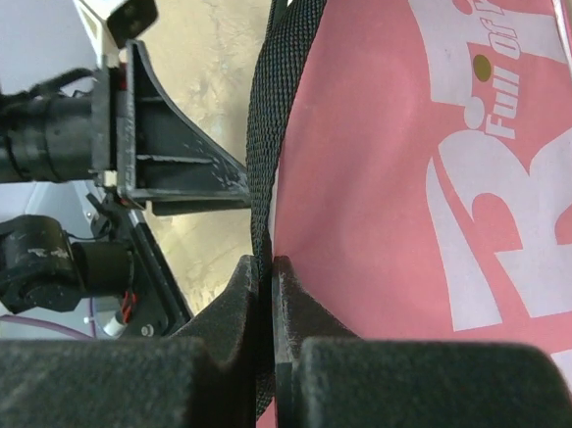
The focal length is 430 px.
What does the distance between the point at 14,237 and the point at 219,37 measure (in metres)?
0.272

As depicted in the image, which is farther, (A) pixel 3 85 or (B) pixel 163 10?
(A) pixel 3 85

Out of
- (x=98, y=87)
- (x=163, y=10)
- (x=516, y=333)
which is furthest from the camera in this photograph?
(x=163, y=10)

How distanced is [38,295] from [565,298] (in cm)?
40.4

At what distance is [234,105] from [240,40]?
60mm

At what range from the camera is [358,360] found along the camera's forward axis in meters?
0.033

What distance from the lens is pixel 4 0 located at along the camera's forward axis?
47.7cm

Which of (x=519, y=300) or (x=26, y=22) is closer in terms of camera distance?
(x=519, y=300)

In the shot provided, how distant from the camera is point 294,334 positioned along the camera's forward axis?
3.10 inches

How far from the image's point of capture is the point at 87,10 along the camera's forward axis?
0.274 metres

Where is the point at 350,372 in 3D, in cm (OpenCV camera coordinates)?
(0.5, 1.2, 3.3)

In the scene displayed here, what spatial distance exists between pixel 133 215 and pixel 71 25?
0.867 feet

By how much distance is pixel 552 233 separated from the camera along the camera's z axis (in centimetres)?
22.3

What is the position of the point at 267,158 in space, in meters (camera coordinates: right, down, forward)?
(-0.005, -0.016, 0.121)

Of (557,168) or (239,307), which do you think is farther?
(557,168)

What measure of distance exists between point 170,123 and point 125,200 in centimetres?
5.5

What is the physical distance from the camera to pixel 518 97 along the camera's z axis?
22.9 centimetres

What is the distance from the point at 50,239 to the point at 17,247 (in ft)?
0.096

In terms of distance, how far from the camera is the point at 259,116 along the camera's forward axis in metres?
0.124

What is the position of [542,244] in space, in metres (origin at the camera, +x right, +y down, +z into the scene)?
(0.132, 0.016, 0.222)

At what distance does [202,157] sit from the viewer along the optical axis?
268mm

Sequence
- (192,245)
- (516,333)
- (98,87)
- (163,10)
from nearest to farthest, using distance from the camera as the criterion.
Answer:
(516,333) < (98,87) < (192,245) < (163,10)

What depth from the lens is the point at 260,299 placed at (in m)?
0.108
